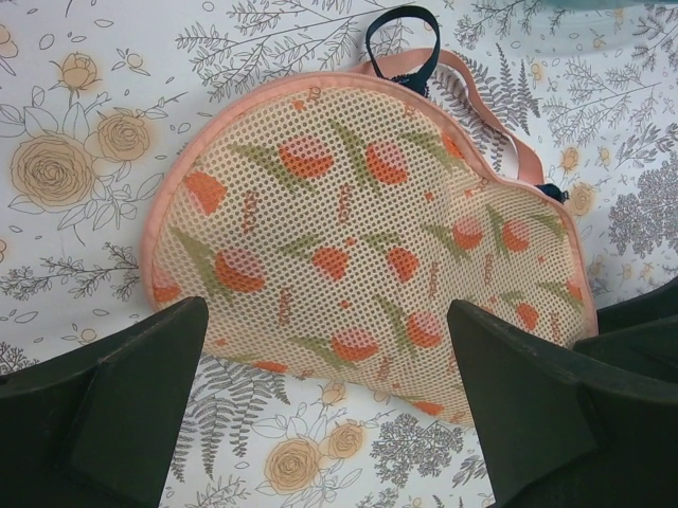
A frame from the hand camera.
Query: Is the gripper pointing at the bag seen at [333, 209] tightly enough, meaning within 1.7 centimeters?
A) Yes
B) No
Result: B
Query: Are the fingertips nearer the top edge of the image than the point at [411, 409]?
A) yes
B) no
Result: A
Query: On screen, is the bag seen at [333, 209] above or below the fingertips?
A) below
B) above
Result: B
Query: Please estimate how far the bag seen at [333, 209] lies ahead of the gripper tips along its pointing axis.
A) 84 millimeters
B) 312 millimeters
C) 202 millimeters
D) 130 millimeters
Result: A
